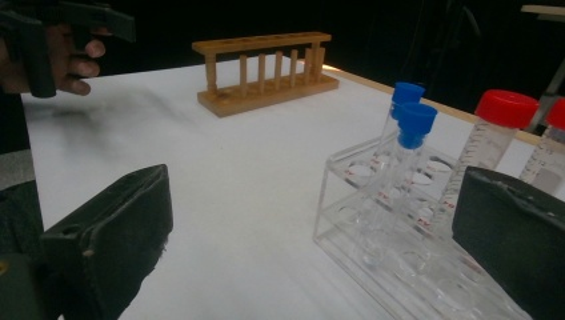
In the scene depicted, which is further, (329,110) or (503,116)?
(329,110)

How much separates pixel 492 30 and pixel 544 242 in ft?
7.316

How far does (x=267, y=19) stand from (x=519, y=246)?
153.6 centimetres

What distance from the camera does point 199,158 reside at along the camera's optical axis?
305mm

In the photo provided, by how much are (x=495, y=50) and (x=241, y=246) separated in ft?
7.272

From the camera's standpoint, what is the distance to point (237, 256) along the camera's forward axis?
0.202m

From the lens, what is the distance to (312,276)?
19.1cm

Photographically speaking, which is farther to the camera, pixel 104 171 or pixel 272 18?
pixel 272 18

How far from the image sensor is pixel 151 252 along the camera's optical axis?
73 mm

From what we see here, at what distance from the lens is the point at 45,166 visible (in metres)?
0.281

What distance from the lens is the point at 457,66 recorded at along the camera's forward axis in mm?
1909

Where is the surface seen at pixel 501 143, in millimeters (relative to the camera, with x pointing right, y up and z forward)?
(100, 7, 131)

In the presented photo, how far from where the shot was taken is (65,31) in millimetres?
333

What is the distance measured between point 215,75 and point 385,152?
290mm

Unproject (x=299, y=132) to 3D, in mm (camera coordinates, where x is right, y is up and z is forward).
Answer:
(22, 34, 367)

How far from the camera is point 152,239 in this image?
73mm

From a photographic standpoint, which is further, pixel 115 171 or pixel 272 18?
pixel 272 18

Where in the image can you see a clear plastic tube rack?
(400,260)

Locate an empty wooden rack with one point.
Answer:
[267, 74]
